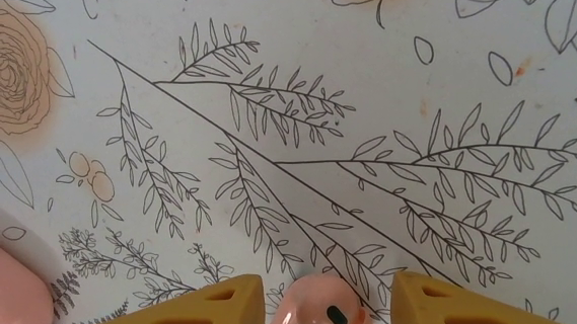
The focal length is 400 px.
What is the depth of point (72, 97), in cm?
11.8
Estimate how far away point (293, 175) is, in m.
0.100
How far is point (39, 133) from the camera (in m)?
0.126
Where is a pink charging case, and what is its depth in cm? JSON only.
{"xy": [25, 300], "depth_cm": 12.8}
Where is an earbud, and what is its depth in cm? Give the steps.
Pixel: (320, 305)
Opposite edges: (276, 312), (370, 319)
Apparent size = √((370 − 276)² + (319 − 312)²) = 94 px
True size ≈ 2.4 cm
Distance from the camera = focal length × true size ÷ apparent size = 400 × 2.4 ÷ 94 = 10.2 cm
